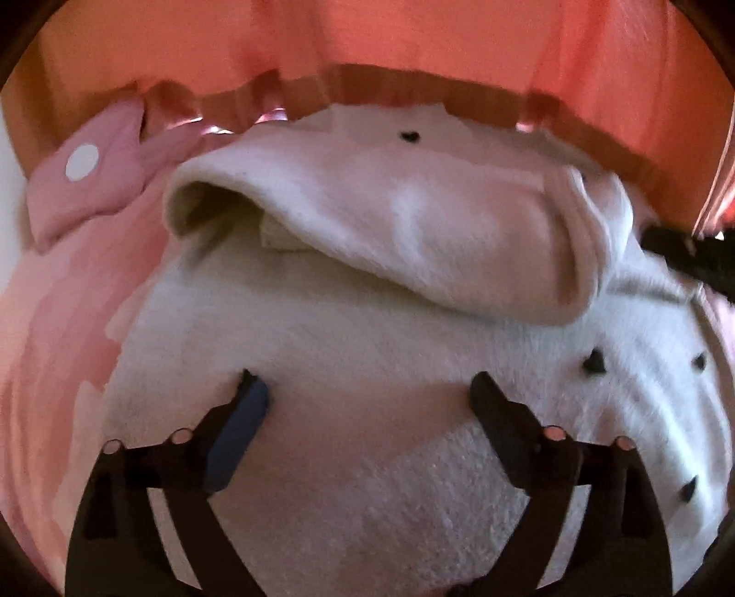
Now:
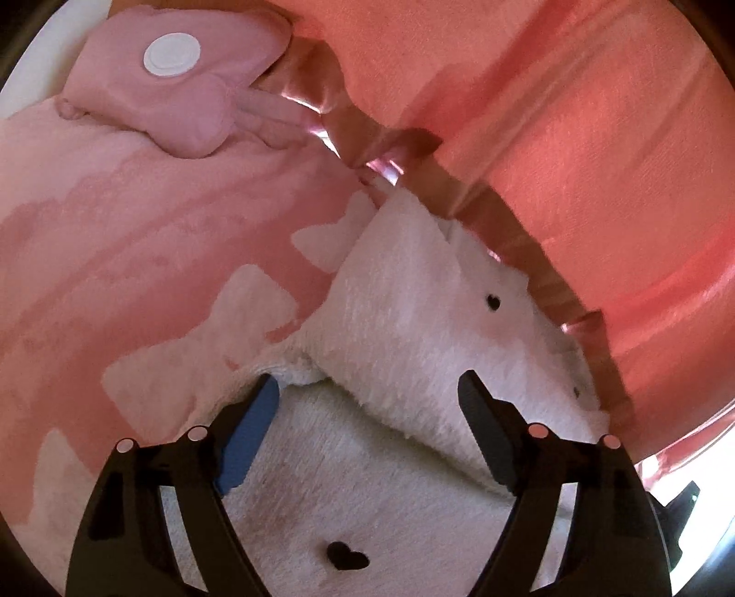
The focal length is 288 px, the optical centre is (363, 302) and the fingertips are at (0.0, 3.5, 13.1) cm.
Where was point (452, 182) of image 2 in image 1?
[306, 82]
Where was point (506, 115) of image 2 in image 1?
[287, 16]
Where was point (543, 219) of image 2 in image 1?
[400, 51]
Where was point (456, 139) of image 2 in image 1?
[278, 57]
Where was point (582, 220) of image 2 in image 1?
[427, 27]
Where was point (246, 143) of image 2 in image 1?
[161, 171]
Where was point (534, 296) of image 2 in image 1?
[460, 114]
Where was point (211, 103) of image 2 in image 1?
[124, 166]
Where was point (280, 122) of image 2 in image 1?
[178, 144]
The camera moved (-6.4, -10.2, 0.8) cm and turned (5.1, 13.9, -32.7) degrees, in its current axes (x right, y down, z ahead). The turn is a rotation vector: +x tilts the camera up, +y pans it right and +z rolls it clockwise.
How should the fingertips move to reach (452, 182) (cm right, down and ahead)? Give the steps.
Same point in image 1: (306, 82)
Lens distortion: too large to triangulate
Depth ~ 22.1 cm
Right of the camera ~ 7.6 cm
Down from the camera ~ -10.2 cm
From the fingertips = (right, down, depth) - fingertips = (7.6, -10.2, 22.1) - (0.0, 3.5, 13.1) = (7.6, -13.7, 9.0) cm
If I closed now, would that point be between the fingertips? no
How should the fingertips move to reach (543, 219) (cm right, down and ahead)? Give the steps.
Same point in image 1: (400, 51)
Lens distortion: too large to triangulate
Depth ~ 22.2 cm
Right of the camera ~ 16.8 cm
Down from the camera ~ -7.7 cm
From the fingertips = (right, down, depth) - fingertips = (16.8, -7.7, 22.2) - (0.0, 3.5, 13.1) = (16.8, -11.2, 9.1) cm
If I closed now, would that point be between the fingertips? no
